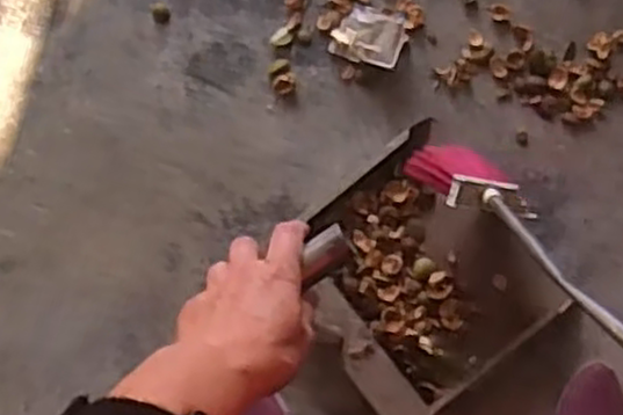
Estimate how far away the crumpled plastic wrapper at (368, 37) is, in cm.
129.9
